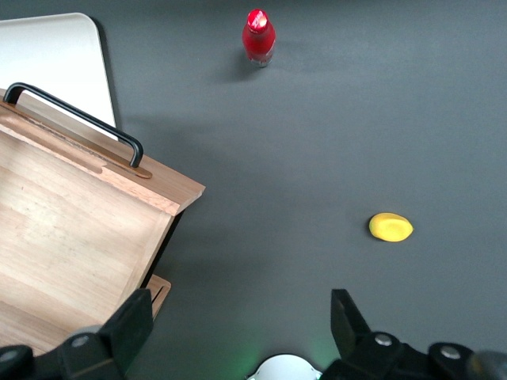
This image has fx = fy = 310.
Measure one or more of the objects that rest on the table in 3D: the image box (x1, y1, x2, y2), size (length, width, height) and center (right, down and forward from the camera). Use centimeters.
- red bottle: [242, 9, 276, 67]; [4.8, 4.2, 18.5]; [0.8, -22.9, 48.8] cm
- yellow lemon: [369, 213, 414, 242]; [7.7, 5.0, 5.1]; [27.3, 7.2, 61.1] cm

